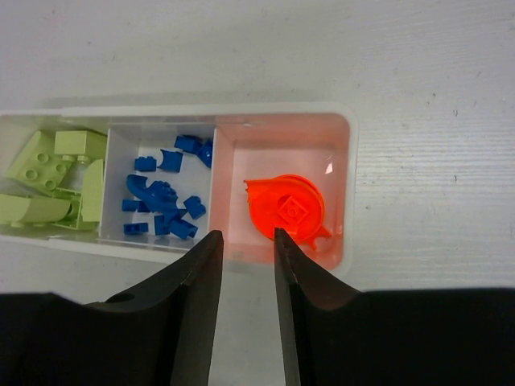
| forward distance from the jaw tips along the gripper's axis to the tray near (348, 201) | 24 millimeters. |
